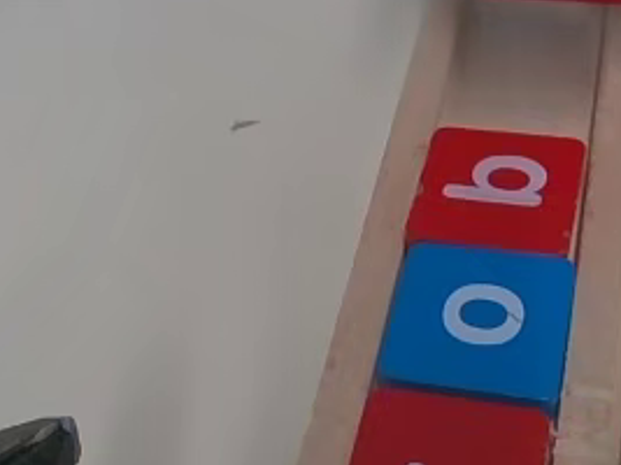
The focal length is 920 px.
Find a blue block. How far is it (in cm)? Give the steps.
Position in the image: (480, 315)
Edge pixels: (391, 305), (567, 336)
Size in the image = √((567 − 391)² + (336 − 305)²) = 179 px
Physical size ≈ 2.9 cm
Depth = focal length × physical size ÷ size in the image = 920 × 2.9 ÷ 179 = 14.9 cm
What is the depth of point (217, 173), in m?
0.192
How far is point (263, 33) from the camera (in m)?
0.215
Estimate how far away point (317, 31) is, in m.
0.212
